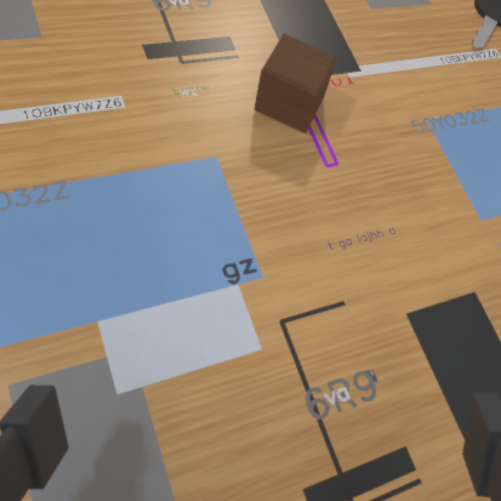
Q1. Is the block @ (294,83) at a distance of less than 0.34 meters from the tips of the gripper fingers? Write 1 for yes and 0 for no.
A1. 1

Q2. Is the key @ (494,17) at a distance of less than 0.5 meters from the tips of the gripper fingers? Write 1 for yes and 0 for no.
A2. 1

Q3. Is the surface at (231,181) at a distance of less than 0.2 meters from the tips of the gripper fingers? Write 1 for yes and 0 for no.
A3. 1

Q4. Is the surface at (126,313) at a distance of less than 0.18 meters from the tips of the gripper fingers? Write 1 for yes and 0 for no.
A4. 1

